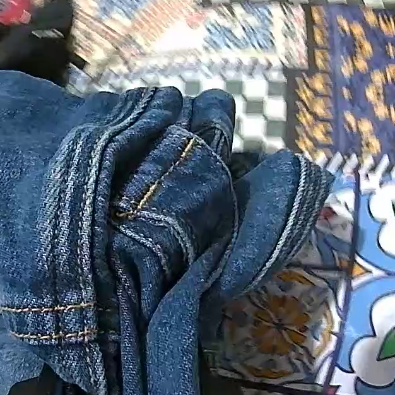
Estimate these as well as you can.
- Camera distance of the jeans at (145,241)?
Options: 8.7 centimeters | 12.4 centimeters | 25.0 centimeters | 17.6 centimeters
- 8.7 centimeters
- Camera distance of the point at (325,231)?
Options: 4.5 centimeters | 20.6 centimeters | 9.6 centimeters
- 20.6 centimeters
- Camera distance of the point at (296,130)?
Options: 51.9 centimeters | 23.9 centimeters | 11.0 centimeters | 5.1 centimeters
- 23.9 centimeters
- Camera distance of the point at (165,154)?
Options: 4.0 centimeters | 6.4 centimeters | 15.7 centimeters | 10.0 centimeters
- 10.0 centimeters
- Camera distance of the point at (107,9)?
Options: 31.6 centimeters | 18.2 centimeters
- 31.6 centimeters
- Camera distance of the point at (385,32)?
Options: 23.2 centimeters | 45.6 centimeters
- 23.2 centimeters
